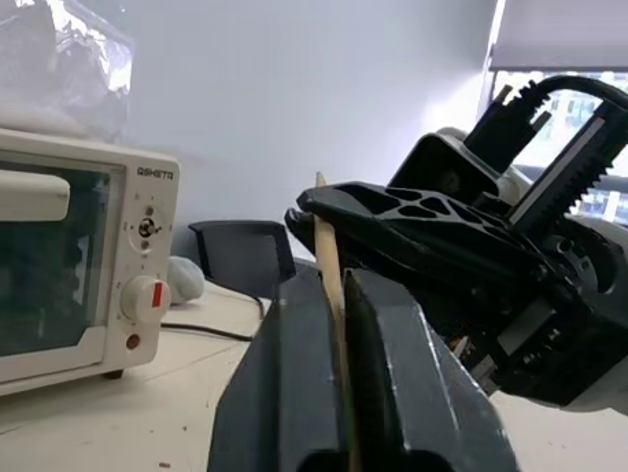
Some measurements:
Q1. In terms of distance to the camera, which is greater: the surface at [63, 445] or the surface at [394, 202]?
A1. surface at [63, 445]

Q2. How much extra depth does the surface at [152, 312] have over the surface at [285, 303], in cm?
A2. 36.3

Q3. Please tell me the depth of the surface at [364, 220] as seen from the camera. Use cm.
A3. 12.6

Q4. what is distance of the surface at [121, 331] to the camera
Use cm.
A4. 43.2

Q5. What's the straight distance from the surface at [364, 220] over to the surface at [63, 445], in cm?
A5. 32.2

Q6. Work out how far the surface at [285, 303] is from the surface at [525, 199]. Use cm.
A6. 13.1

